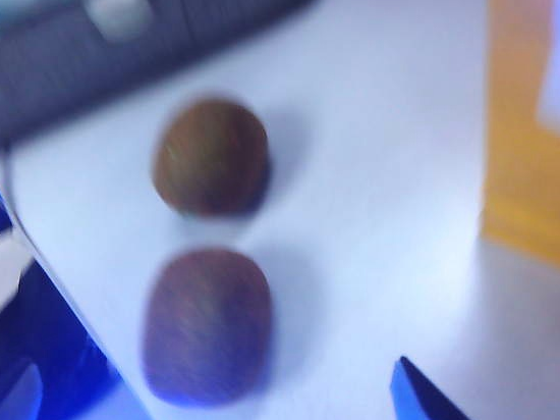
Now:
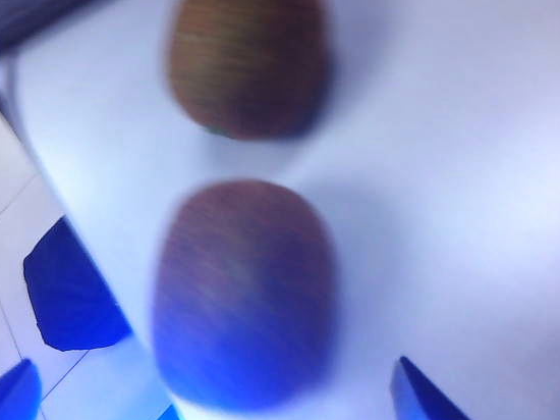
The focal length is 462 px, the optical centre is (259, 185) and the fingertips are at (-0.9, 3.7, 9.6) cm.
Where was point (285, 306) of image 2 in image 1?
[241, 332]
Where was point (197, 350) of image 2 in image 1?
[179, 364]
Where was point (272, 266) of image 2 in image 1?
[232, 306]
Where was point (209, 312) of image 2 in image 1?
[188, 338]
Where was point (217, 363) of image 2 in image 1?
[194, 373]
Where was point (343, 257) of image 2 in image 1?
[279, 300]
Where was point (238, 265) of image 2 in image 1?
[209, 305]
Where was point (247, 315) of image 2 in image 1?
[216, 339]
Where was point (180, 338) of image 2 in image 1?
[167, 357]
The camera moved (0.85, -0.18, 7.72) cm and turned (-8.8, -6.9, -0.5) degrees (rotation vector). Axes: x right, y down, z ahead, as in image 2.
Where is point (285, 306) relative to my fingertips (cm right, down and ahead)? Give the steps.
Same point in image 1: (241, 332)
Lens distortion: small
With the camera's turn undone = (241, 332) rotated by (8.8, 6.9, 0.5) degrees = (296, 257)
Parallax in y = 257 - 306 = -49 px
Pixels from centre = 257 - 185 = 72 px
Depth = (focal length × move down - pixels from centre × move ahead) / parallax = (462 × (-0.18) - 72 × 7.72) / (-49) = (-83.16 - 555.84) / (-49) = -639 / (-49) = 13.0 cm
Right of the camera = (x - centre x) × depth / focal length = (285 - 259) × 13.0 / 462 = 0.7 cm
Down from the camera = (y - centre y) × depth / focal length = (306 - 185) × 13.0 / 462 = 3.4 cm
Offset = (right, down, depth) - fingertips = (0.7, 3.4, 13.0) - (-0.9, 3.7, 9.6) = (1.6, -0.3, 3.4) cm
Between the fingers? no
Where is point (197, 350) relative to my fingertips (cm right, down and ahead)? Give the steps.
Same point in image 1: (179, 364)
Lens distortion: small
With the camera's turn undone = (179, 364) rotated by (8.8, 6.9, 0.5) degrees = (237, 284)
Parallax in y = 284 - 350 = -66 px
Pixels from centre = 284 - 185 = 99 px
Depth = (focal length × move down - pixels from centre × move ahead) / parallax = (462 × (-0.18) - 99 × 7.72) / (-66) = (-83.16 - 764.28) / (-66) = -847.44 / (-66) = 12.8 cm
Right of the camera = (x - centre x) × depth / focal length = (197 - 259) × 12.8 / 462 = -1.7 cm
Down from the camera = (y - centre y) × depth / focal length = (350 - 185) × 12.8 / 462 = 4.6 cm
Offset = (right, down, depth) - fingertips = (-1.7, 4.6, 12.8) - (-0.9, 3.7, 9.6) = (-0.8, 0.9, 3.2) cm
Between the fingers? no
